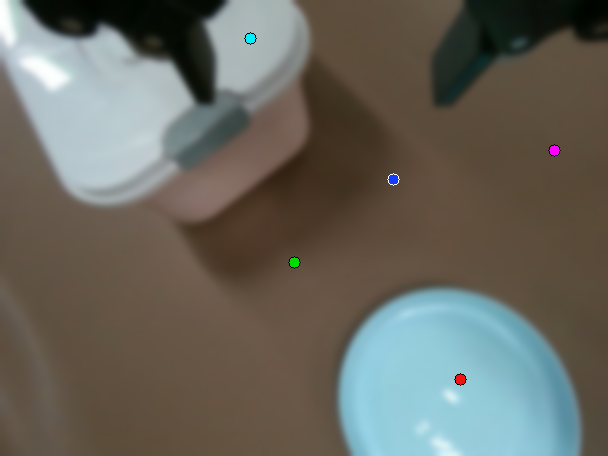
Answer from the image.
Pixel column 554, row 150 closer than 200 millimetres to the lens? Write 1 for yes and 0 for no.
0
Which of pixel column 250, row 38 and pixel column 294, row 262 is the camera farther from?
pixel column 294, row 262
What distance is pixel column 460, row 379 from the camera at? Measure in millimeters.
317 millimetres
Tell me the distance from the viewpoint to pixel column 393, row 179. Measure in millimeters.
389 millimetres
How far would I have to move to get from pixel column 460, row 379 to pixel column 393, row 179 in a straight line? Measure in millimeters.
200 millimetres
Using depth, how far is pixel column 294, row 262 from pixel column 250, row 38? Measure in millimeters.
213 millimetres
